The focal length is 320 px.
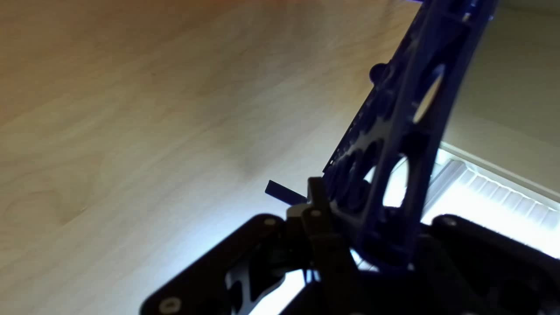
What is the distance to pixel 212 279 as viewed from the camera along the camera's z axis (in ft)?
0.300

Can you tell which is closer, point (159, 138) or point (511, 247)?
point (511, 247)

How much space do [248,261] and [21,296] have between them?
0.708 feet

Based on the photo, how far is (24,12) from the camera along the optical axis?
151mm

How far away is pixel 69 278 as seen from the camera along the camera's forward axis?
241mm

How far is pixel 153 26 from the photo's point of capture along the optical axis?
0.197 meters

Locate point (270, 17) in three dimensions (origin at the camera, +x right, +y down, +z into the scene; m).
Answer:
(-0.010, -0.117, 0.263)

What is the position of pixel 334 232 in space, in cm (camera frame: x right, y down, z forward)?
(1.8, 2.5, 11.1)

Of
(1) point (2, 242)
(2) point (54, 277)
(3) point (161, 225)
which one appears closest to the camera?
(1) point (2, 242)

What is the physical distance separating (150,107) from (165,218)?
0.347ft

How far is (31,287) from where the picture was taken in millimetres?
222

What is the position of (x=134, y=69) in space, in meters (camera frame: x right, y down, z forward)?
(-0.093, -0.057, 0.203)

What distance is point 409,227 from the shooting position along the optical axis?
0.100m

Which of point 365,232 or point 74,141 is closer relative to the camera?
point 365,232

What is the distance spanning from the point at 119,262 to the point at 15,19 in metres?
0.193

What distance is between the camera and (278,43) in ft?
0.934

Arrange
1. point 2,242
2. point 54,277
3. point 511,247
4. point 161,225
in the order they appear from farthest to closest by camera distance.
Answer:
point 161,225 > point 54,277 > point 2,242 > point 511,247

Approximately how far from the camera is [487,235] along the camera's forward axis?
0.365ft

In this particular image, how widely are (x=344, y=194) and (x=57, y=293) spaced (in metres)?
0.234

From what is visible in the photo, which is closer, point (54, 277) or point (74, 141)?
point (74, 141)

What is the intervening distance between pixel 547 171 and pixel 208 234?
0.624m

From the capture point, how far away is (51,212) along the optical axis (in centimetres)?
20.7

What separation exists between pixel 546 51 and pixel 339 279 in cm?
96.5
